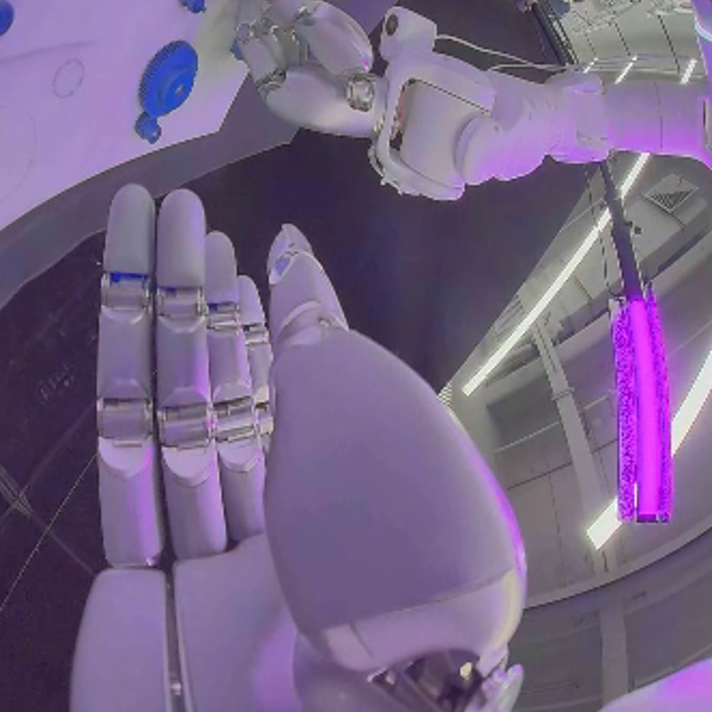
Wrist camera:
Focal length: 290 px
Input: Do you think the spot at pixel (x=549, y=433) or the spot at pixel (x=106, y=108) is closer to the camera?
Output: The spot at pixel (x=106, y=108)
Input: Going by depth from the camera, is the spot at pixel (x=366, y=233) the nearer one relative to the spot at pixel (x=149, y=102)? Reply YES or NO.
Output: NO
Input: Work out how far the spot at pixel (x=549, y=433) is from the spot at pixel (x=381, y=312).
Output: 95.6 inches
